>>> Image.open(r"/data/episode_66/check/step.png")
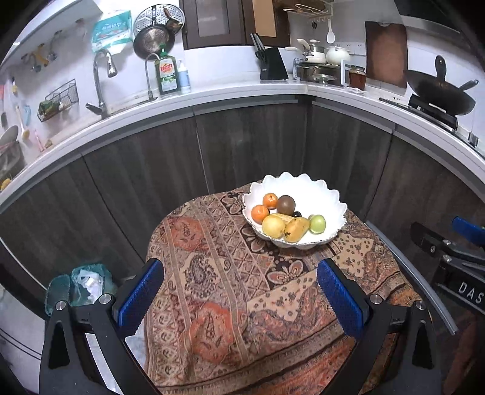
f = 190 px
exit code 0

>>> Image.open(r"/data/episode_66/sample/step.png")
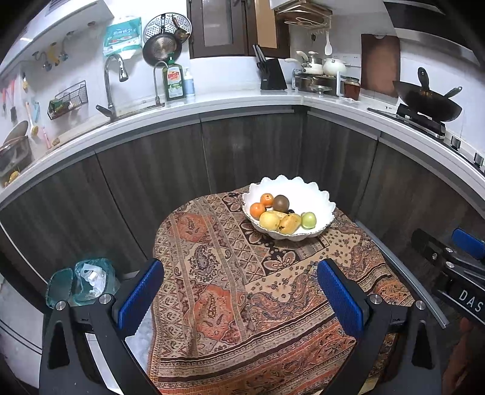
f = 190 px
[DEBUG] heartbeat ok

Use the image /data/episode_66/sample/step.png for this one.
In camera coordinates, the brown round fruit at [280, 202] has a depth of 0.554 m.
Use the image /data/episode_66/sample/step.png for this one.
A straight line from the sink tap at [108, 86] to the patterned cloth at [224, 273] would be 1.083 m long.
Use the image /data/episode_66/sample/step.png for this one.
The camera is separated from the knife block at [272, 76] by 0.968 m.
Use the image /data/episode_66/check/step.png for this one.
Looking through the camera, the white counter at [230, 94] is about 0.503 m away.
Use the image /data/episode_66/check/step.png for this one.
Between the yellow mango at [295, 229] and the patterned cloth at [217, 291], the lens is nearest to the patterned cloth.
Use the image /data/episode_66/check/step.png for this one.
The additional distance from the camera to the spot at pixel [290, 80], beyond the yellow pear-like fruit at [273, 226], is 0.578 m.
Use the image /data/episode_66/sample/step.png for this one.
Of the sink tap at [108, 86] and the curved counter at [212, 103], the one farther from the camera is the sink tap.
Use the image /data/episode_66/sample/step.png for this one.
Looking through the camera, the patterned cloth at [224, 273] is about 0.429 m away.
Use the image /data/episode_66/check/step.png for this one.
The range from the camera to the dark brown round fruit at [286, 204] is 0.489 m.
